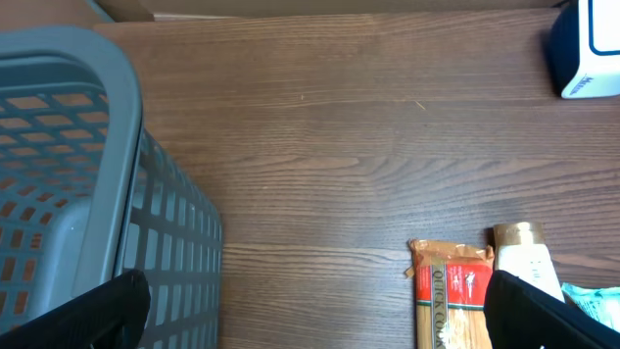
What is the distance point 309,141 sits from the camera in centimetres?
45.8

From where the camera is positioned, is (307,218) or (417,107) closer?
(307,218)

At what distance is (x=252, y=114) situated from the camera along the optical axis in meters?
0.481

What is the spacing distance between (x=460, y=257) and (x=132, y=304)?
362 mm

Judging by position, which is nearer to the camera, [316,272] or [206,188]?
[316,272]

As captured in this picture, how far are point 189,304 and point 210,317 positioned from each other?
0.080m

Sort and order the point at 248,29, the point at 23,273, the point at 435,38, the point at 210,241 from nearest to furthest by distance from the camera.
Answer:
the point at 210,241 < the point at 23,273 < the point at 435,38 < the point at 248,29

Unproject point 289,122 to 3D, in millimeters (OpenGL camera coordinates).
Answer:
(-30, 77, -471)

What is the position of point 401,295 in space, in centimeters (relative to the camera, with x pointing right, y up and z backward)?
(11.0, -14.6, -38.2)

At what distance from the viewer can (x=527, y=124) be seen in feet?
1.418

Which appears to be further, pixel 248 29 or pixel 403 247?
pixel 248 29

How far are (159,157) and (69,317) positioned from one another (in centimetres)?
18.4

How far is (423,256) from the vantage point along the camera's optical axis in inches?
14.73

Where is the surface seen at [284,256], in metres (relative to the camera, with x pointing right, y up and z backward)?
(-0.033, -0.106, -0.411)

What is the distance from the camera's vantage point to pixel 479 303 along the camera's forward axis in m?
0.083

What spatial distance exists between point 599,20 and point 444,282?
1.218 ft

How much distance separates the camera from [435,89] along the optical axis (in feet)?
1.520

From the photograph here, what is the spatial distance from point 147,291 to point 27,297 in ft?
1.407

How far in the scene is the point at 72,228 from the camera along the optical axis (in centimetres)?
41.5

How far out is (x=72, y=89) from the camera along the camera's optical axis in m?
0.212

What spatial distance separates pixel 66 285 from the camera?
389mm

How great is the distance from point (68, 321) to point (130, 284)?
1.6 centimetres

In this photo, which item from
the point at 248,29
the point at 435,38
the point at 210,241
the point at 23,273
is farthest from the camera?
the point at 248,29
